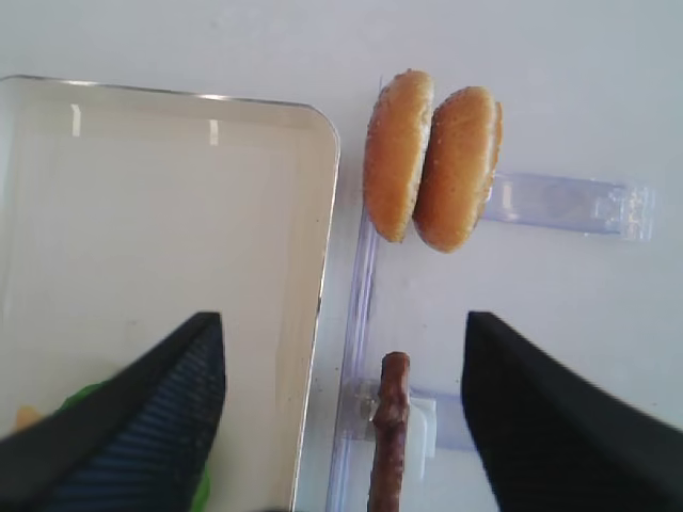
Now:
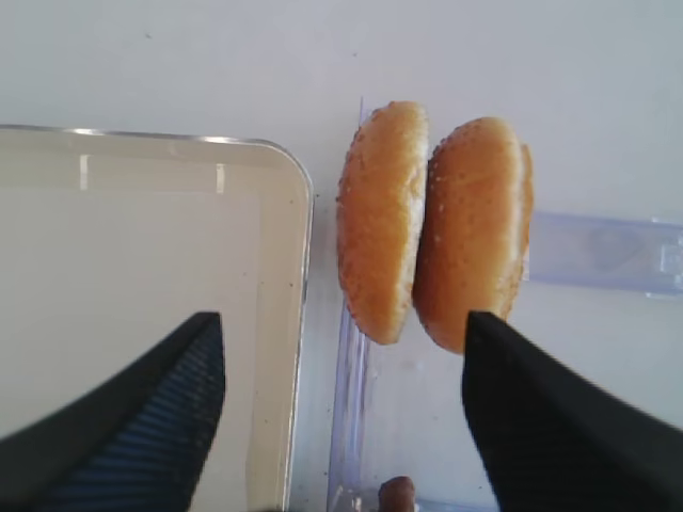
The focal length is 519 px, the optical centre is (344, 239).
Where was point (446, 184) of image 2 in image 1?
[443, 125]
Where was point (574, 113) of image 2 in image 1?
[537, 98]
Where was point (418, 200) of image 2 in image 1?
[426, 126]
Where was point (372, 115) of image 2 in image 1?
[395, 77]
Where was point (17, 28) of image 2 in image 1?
[112, 10]
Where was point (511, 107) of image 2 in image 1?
[491, 91]
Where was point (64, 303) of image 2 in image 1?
[135, 226]
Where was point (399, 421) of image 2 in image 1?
[396, 326]
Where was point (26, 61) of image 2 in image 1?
[117, 36]
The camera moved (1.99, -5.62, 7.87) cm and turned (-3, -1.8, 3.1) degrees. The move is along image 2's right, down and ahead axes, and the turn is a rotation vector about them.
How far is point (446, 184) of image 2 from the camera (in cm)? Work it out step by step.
Same point in image 1: (443, 125)
Lens distortion: small
Corrected for the turn = (443, 125) rotated by (3, 1.8, -3.1) degrees = (454, 90)
Shift in y = 90 - 184 = -94 px
Pixels from centre = 90 - 239 = -149 px
Depth = (focal length * move down - pixels from centre * move ahead) / shift = (519 * (-5.62) - (-149) * 7.87) / (-94) = (-2916.78 - (-1172.63)) / (-94) = -1744.15 / (-94) = 18.6 cm
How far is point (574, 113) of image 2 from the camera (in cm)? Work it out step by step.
Same point in image 1: (537, 98)
Lens distortion: small
Corrected for the turn = (537, 98) rotated by (3, 1.8, -3.1) degrees = (550, 55)
Shift in y = 55 - 113 = -58 px
Pixels from centre = 55 - 239 = -184 px
Depth = (focal length * move down - pixels from centre * move ahead) / shift = (519 * (-5.62) - (-184) * 7.87) / (-58) = (-2916.78 - (-1448.08)) / (-58) = -1468.7 / (-58) = 25.3 cm
